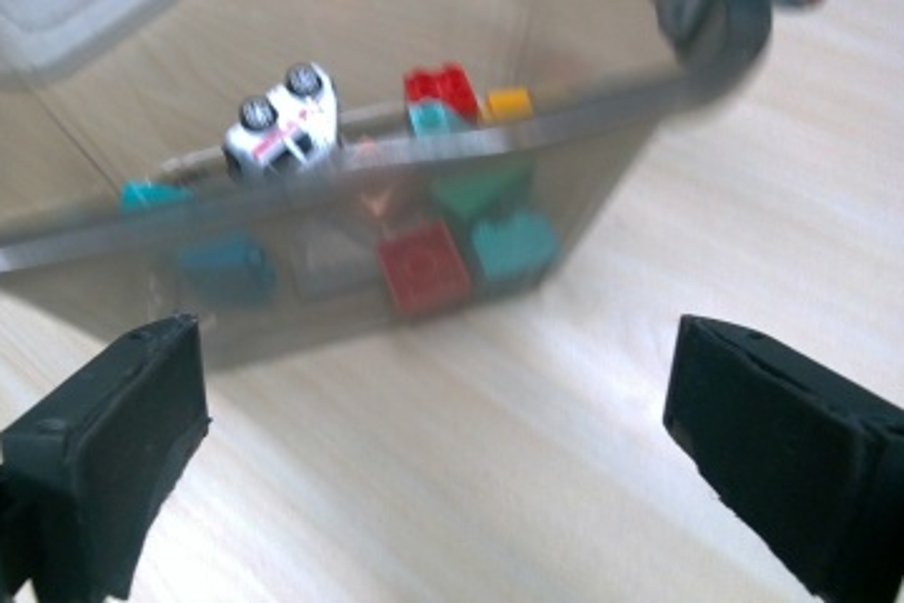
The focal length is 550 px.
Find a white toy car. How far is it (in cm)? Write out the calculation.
Pixel: (285, 136)
Edge pixels: (225, 155), (335, 100)
Apparent size = sqrt((335 - 225)**2 + (155 - 100)**2) = 123 px
True size ~ 5.6 cm
Depth = focal length * true size / apparent size = 550 * 5.6 / 123 = 25.0 cm
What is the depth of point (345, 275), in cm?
18.9
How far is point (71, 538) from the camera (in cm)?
6.1
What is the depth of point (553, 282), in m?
0.250
